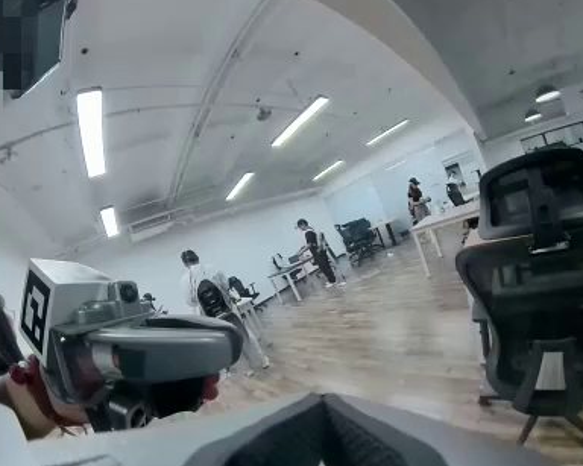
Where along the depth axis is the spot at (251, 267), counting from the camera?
5.86 meters
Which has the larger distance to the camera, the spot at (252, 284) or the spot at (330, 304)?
the spot at (252, 284)
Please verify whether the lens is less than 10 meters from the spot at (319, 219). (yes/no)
yes
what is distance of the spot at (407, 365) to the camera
1.48 meters
